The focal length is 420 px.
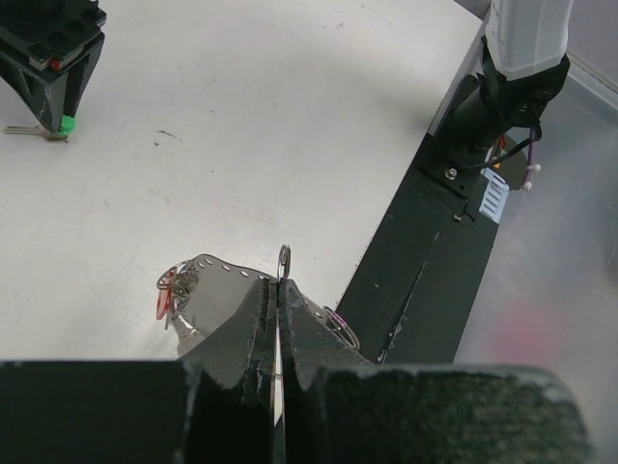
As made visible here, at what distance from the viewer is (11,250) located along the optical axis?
318 mm

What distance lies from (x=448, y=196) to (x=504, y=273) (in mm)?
106

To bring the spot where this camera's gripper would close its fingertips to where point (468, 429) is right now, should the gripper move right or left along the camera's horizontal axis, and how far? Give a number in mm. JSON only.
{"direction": "right", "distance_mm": 23}

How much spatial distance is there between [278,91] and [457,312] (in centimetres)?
30.6

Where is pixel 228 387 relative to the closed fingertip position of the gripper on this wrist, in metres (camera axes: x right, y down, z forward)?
(0.003, -0.004, -0.107)

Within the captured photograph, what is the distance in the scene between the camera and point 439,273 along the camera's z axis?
0.45 m

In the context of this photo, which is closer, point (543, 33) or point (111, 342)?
point (111, 342)

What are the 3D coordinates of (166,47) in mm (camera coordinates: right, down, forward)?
(-156, -200, 447)

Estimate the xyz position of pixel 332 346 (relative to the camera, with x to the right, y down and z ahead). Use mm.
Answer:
(5, 23, 85)

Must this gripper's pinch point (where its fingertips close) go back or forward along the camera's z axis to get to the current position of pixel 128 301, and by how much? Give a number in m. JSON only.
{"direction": "forward", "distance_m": 0.184}

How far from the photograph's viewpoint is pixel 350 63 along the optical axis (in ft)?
1.74

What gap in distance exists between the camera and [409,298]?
0.42 meters

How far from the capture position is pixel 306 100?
48.3cm

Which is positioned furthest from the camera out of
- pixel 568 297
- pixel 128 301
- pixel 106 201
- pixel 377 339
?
pixel 568 297

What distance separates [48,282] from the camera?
0.32m

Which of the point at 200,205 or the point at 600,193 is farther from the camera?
the point at 600,193

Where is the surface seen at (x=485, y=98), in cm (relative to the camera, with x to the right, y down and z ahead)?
(19.5, -14.9, 47.8)

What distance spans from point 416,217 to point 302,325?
389 millimetres

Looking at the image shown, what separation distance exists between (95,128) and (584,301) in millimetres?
572

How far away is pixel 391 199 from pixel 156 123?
0.26 metres

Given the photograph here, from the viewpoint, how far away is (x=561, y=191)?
571mm

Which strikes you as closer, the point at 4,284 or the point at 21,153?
the point at 4,284

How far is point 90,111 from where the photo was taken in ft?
1.28

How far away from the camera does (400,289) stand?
1.388ft

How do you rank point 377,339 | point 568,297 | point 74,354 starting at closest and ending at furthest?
1. point 74,354
2. point 377,339
3. point 568,297

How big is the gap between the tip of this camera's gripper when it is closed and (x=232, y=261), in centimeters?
23.7

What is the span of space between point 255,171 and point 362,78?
204mm
